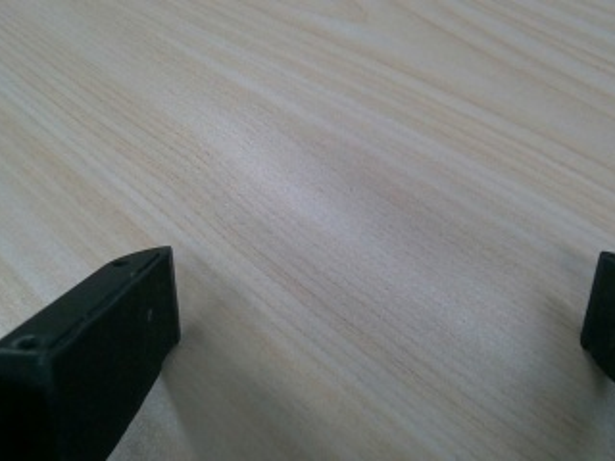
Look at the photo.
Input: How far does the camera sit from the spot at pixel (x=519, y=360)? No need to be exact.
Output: 9 cm
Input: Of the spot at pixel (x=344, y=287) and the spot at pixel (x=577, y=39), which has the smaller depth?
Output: the spot at pixel (x=344, y=287)
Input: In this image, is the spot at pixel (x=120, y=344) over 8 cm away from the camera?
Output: no
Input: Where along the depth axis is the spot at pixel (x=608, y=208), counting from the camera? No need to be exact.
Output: 11 cm
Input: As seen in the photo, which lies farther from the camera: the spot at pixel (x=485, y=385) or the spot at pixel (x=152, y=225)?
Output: the spot at pixel (x=152, y=225)
